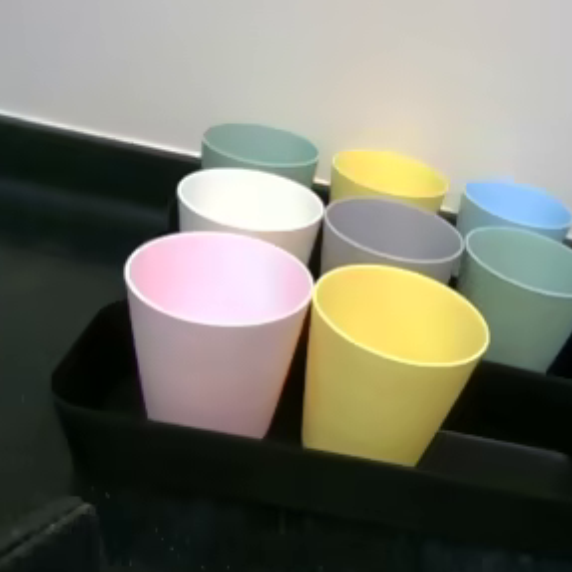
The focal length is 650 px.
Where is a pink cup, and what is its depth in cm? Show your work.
Pixel: (220, 287)
Endpoints: (193, 425), (226, 234)
Size in the image = √((226 − 193)² + (425 − 234)²) = 194 px
Physical size ≈ 9.1 cm
Depth = focal length × physical size / size in the image = 650 × 9.1 / 194 = 30.5 cm
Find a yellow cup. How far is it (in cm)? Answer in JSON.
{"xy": [383, 319], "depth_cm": 33.4}
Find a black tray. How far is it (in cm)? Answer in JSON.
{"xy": [527, 433], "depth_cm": 36.3}
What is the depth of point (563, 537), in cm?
29.7
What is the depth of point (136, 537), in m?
0.265
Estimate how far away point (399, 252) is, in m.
0.407
